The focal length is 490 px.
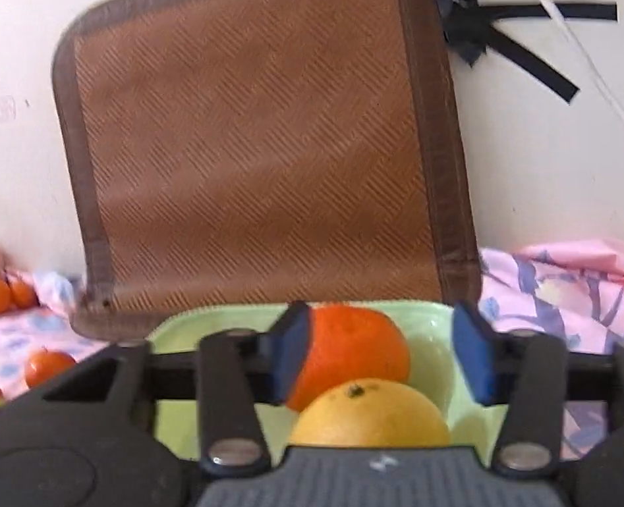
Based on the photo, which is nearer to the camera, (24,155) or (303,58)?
(303,58)

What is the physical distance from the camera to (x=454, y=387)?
0.801 feet

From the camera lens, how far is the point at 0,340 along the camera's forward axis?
38.4cm

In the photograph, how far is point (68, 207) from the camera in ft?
1.620

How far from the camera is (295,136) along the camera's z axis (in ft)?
1.334

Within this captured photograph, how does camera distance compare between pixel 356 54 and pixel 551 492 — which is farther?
pixel 356 54

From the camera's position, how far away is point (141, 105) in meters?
0.433

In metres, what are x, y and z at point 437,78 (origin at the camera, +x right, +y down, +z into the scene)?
(0.100, -0.141, 0.371)

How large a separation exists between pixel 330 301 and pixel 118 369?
1.102 ft

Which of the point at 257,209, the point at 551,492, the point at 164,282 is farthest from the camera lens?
the point at 164,282

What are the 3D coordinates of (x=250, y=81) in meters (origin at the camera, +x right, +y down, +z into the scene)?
(-0.056, -0.146, 0.405)

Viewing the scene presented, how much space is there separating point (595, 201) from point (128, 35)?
1.528 ft

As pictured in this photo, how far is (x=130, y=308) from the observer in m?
0.453

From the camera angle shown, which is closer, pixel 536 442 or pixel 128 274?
pixel 536 442

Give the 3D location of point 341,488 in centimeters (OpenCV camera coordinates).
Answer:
(0.3, 2.8, 5.4)

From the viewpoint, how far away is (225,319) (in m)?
0.303

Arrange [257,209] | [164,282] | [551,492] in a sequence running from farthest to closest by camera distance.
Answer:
1. [164,282]
2. [257,209]
3. [551,492]

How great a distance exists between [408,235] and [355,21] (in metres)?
0.185

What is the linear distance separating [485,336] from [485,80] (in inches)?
13.70

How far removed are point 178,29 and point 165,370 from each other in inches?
15.47

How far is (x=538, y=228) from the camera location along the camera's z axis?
0.411m

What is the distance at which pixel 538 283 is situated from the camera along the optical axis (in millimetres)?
368

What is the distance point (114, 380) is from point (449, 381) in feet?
0.680
